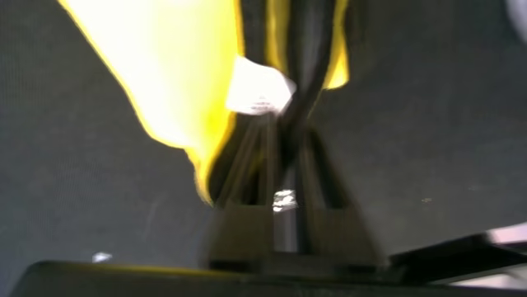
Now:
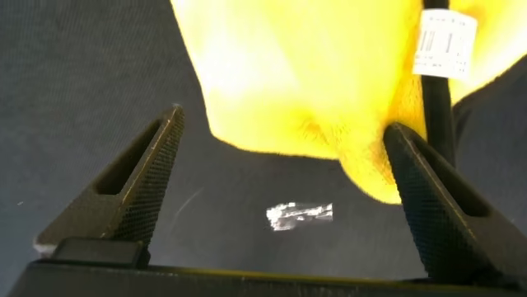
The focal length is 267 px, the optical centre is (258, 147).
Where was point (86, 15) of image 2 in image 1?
[15, 41]
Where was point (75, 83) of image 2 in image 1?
[21, 106]
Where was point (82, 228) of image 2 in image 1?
on the gripper
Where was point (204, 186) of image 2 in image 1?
[166, 188]
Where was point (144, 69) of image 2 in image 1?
[81, 85]
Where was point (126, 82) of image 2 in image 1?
[68, 99]
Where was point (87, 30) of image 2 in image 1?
[20, 56]
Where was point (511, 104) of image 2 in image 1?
[434, 69]
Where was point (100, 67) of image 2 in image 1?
[40, 88]
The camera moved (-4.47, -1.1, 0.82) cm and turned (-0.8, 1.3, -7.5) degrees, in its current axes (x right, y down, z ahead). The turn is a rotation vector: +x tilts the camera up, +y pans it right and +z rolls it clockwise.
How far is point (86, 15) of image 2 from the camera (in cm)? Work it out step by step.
Same point in image 1: (15, 41)
Lens distortion: small
Without the rotation = (15, 41) rotated by (0.8, -1.3, 7.5) degrees = (19, 2)
Disparity in x = 19 − 86 = -67 px
Pixels from centre = 19 − 258 = -239 px
Depth = (focal length × move right − pixels from centre × move ahead) ÷ disparity = (267 × (-4.47) − (-239) × 0.82) ÷ (-67) = (-1193.49 − (-195.98)) ÷ (-67) = -997.51 ÷ (-67) = 14.9 cm
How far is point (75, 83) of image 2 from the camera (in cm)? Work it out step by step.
Same point in image 1: (21, 106)
Lens distortion: small
Without the rotation = (21, 106) rotated by (0.8, -1.3, 7.5) degrees = (17, 70)
Disparity in x = 17 − 75 = -58 px
Pixels from centre = 17 − 258 = -241 px
Depth = (focal length × move right − pixels from centre × move ahead) ÷ disparity = (267 × (-4.47) − (-241) × 0.82) ÷ (-58) = (-1193.49 − (-197.62)) ÷ (-58) = -995.87 ÷ (-58) = 17.2 cm
